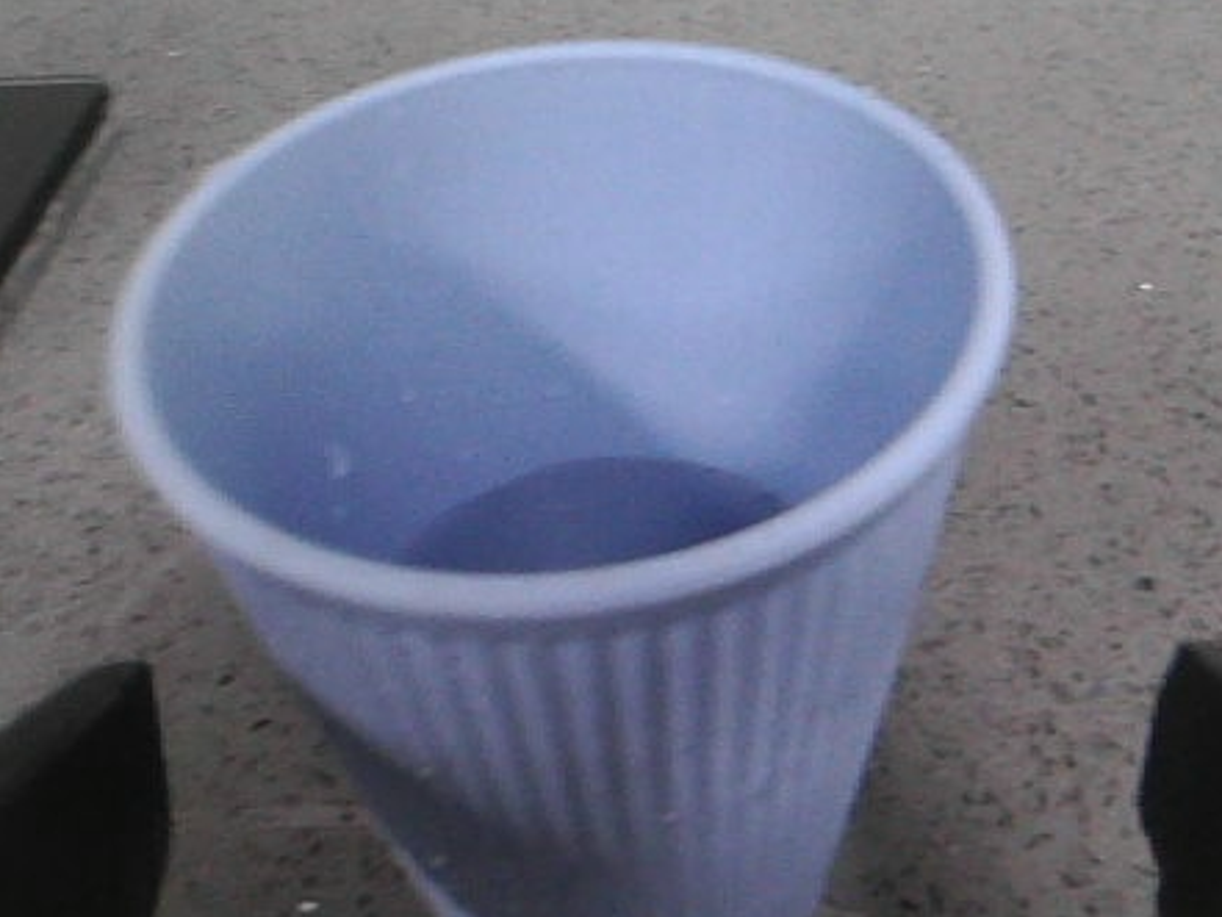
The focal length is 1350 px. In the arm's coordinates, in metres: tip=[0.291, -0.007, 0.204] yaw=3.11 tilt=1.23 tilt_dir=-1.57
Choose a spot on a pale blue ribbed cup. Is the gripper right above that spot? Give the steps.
Pale blue ribbed cup: at (555, 378)
Where the gripper would land: (675, 752)
Offset right in the picture ≈ -0.014 m
Offset up in the picture ≈ 0.063 m
Picture right, in the arm's axes = (cos(yaw), sin(yaw)) = (cos(3.11), sin(3.11)) = (-1.000, 0.032)
Picture up, in the arm's axes = (-sin(yaw), cos(yaw)) = (-0.032, -1.000)
Move = offset right × picture right + offset up × picture up = -0.014 × (-1.000, 0.032) + 0.063 × (-0.032, -1.000) = (0.012, -0.063) m
Target = tip + move = (0.291, -0.007) + (0.012, -0.063) = (0.303, -0.070) m
Distance to move = √(0.012² + (-0.063)²) = 0.064 m
Lined up (within 0.02 m)? 0.064 ≥ 0.02, so no
